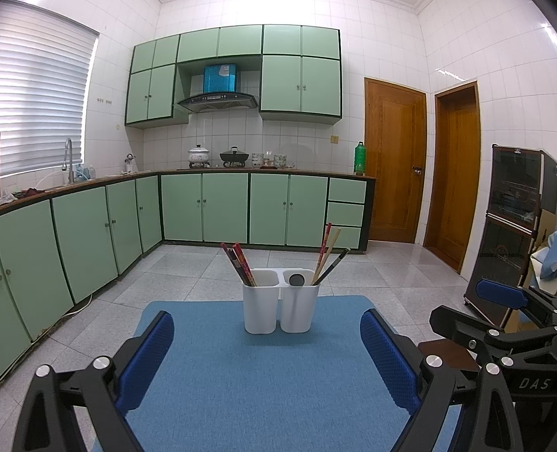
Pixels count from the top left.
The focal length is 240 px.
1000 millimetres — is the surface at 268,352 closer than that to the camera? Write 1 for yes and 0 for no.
1
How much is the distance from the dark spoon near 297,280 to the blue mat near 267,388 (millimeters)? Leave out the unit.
202
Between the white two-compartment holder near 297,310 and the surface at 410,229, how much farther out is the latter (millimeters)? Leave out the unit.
2322
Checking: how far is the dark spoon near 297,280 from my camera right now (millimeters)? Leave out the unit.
429
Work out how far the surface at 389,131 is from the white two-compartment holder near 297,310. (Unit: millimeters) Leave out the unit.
2709
